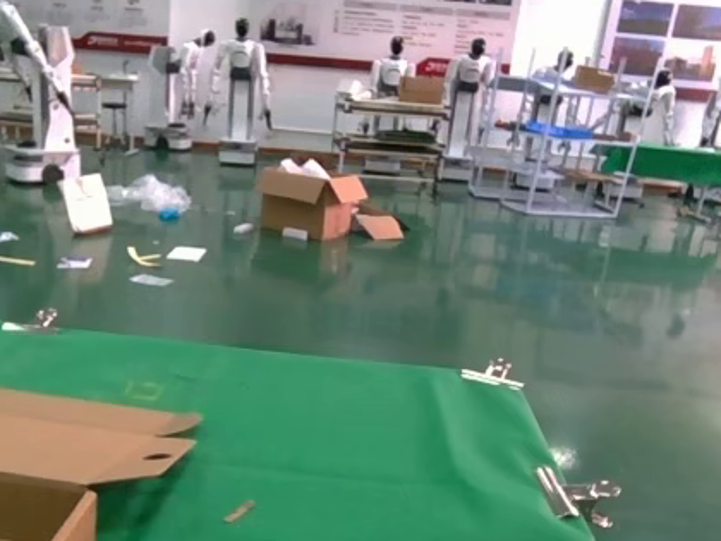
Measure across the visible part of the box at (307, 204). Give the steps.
Physical size ≈ 61.9 cm
Opposite edges: (261, 199), (352, 209)
Size in pixels = √((352 - 261)² + (209 - 199)²) = 92 px
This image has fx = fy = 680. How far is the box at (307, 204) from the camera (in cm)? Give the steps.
Depth = focal length · physical size / size in pixels = 680 · 61.9 / 92 = 457.5 cm
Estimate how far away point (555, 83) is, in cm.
524.5
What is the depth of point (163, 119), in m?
6.333
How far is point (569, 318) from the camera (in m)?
3.418
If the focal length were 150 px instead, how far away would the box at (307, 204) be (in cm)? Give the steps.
Depth = focal length · physical size / size in pixels = 150 · 61.9 / 92 = 100.9 cm
